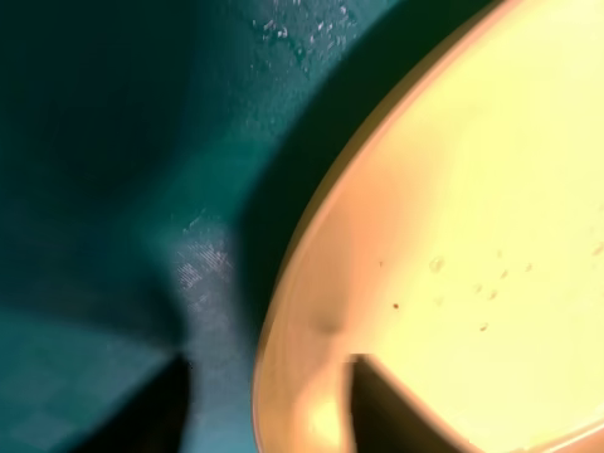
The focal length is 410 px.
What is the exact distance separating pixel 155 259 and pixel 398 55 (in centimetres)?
6.4

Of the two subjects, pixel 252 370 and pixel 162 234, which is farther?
pixel 252 370

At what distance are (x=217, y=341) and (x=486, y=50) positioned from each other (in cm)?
8.7

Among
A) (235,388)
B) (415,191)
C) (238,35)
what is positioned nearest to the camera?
(238,35)

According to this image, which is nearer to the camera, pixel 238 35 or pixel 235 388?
pixel 238 35

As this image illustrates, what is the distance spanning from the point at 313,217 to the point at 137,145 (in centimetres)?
3.8

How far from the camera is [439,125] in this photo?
0.086 metres

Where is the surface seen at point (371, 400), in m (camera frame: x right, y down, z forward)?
(0.012, 0.030, 0.071)

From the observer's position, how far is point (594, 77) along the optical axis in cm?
9.1

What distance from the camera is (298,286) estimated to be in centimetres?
9.3

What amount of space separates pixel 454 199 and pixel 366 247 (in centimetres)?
2.3

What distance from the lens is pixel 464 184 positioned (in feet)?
0.308

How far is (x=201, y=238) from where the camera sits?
0.285 feet

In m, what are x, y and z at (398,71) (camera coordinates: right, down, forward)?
(0.019, -0.030, 0.081)

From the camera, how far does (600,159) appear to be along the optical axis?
103 mm

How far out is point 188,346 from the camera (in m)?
0.100

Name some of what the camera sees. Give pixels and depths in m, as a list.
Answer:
- tray floor [16,189]: 0.072 m

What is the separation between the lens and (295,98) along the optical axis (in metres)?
0.078
